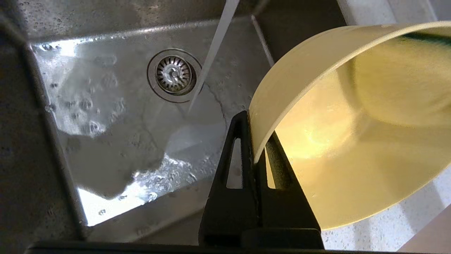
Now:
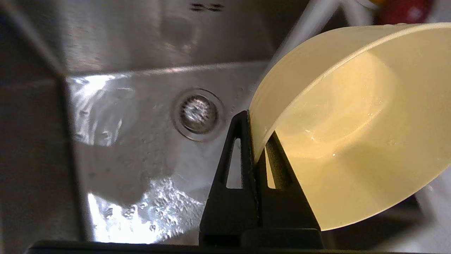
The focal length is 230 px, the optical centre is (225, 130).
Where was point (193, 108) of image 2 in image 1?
[171, 71]
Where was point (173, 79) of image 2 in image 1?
[145, 40]
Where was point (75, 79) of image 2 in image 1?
[37, 46]
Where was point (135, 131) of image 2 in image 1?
[112, 97]
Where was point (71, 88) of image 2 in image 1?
[34, 55]
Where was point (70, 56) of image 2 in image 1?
[26, 18]
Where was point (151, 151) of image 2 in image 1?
[131, 116]
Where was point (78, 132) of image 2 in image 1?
[50, 101]
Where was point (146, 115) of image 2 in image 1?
[121, 80]
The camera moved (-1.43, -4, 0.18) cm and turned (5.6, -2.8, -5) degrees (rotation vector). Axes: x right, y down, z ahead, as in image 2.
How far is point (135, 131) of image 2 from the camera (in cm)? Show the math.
Same point in image 1: (112, 97)
Lens distortion: small
Without the rotation = (112, 97) rotated by (-5.6, 2.8, 5) degrees = (129, 111)
Shift in y = 111 - 131 = -20 px
Pixels from centre = 111 - 130 = -19 px
Depth = (focal length * move down - pixels from centre * move ahead) / shift = (230 * (-4) - (-19) * 0.18) / (-20) = (-920 - (-3.42)) / (-20) = -916.58 / (-20) = 45.8 cm
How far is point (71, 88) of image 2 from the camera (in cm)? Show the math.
Same point in image 1: (34, 55)
Lens distortion: small
Without the rotation = (34, 55) rotated by (-5.6, 2.8, 5) degrees = (63, 67)
Shift in y = 67 - 88 = -21 px
Pixels from centre = 67 - 130 = -63 px
Depth = (focal length * move down - pixels from centre * move ahead) / shift = (230 * (-4) - (-63) * 0.18) / (-21) = (-920 - (-11.34)) / (-21) = -908.66 / (-21) = 43.3 cm
